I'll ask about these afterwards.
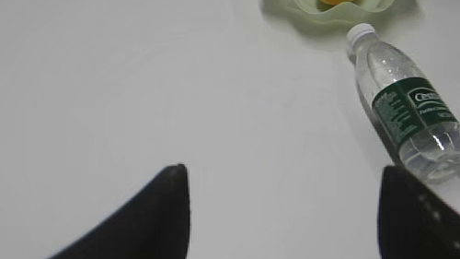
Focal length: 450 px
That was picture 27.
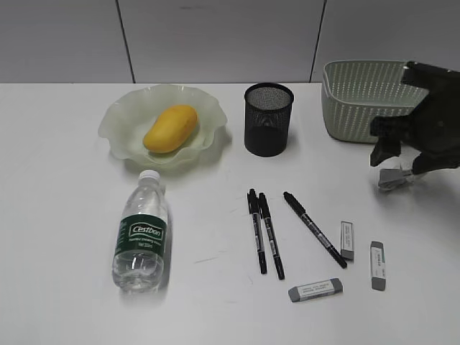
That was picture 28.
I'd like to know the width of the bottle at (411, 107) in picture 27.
roughly 6.8 cm
